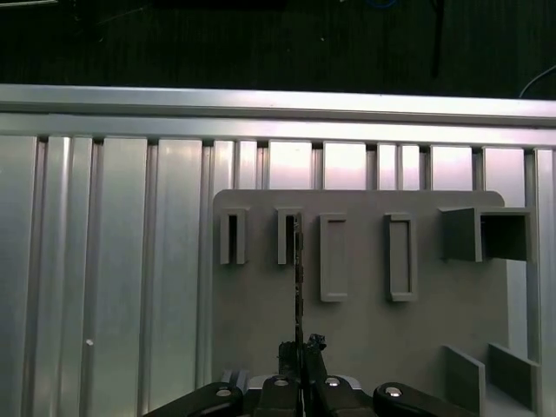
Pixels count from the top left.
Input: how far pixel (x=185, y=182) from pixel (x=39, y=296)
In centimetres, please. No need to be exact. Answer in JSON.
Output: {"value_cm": 13}
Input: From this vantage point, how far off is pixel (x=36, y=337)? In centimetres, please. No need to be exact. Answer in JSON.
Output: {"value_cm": 24}
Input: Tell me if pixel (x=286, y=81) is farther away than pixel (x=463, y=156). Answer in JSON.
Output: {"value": true}
